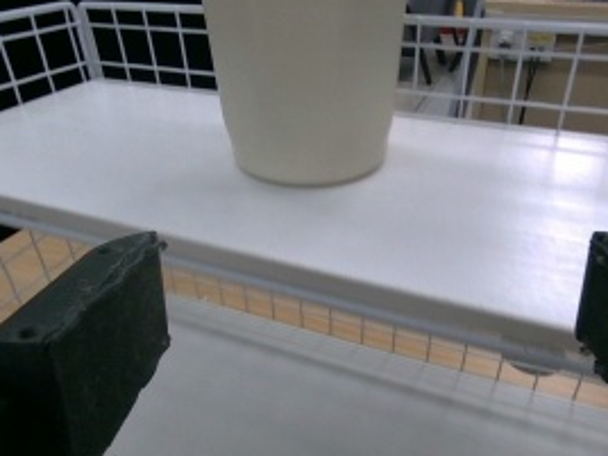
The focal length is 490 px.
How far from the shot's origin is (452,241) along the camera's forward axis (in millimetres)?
177

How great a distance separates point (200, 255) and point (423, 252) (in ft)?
0.263

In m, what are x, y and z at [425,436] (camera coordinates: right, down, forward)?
(0.077, 0.133, 0.310)

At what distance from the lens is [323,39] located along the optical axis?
180 mm

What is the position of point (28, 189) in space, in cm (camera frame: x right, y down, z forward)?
(-11.9, -1.7, 21.9)

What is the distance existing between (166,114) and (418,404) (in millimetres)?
247

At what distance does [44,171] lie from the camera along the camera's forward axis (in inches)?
9.21

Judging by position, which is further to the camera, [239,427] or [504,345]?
[239,427]

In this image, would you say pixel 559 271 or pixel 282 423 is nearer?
pixel 559 271

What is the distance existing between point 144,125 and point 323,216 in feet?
0.469

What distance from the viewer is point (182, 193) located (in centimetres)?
21.2

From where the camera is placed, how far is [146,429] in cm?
33.0

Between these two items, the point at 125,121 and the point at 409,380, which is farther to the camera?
the point at 409,380

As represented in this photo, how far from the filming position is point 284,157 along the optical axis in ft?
0.679

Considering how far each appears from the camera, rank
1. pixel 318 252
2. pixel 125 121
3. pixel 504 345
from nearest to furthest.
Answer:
1. pixel 504 345
2. pixel 318 252
3. pixel 125 121

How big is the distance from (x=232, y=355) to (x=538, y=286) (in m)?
0.270

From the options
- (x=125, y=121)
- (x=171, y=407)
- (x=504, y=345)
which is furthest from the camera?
(x=171, y=407)

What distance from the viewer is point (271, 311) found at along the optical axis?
1.416 ft

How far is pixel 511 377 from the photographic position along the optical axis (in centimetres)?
34.4

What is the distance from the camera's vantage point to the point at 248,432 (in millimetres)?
322

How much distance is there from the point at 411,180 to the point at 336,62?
0.210 feet

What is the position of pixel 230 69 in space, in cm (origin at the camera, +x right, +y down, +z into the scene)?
(-2.9, -6.3, 19.8)

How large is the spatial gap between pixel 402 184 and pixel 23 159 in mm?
183
